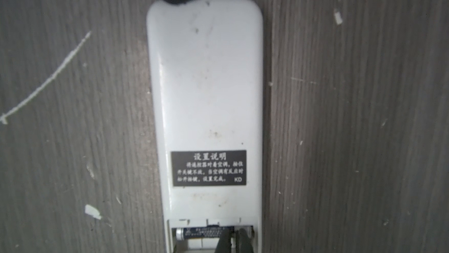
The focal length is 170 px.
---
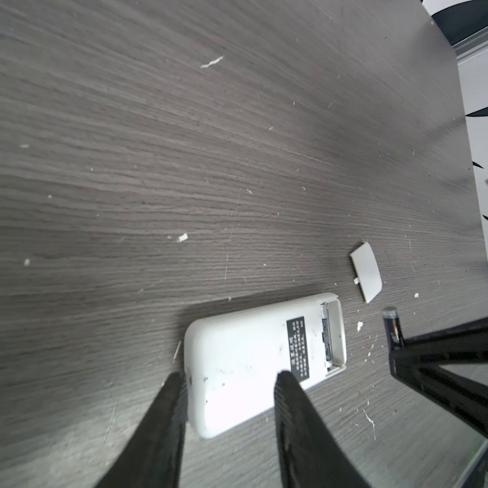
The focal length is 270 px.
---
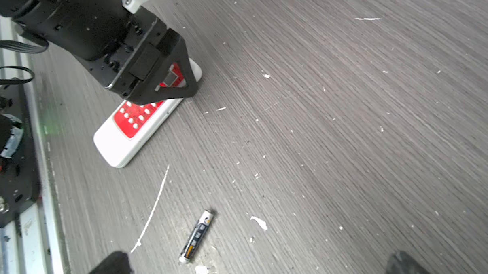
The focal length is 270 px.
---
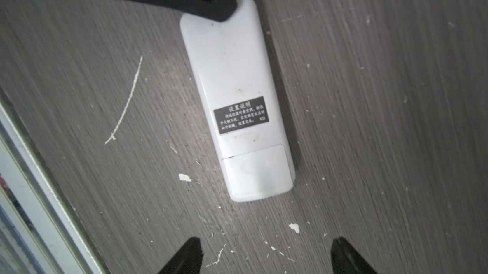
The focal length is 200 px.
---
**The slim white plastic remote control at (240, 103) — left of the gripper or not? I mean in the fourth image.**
Yes

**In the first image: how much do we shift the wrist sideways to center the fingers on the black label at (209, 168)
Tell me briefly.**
0.012 m left, roughly.

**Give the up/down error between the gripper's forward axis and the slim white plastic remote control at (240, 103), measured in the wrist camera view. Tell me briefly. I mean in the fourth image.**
The slim white plastic remote control at (240, 103) is 0.045 m up.

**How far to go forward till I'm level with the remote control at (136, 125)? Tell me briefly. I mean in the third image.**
The remote control at (136, 125): 0.193 m.

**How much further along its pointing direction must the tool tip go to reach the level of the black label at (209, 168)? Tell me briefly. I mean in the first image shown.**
0.008 m more.

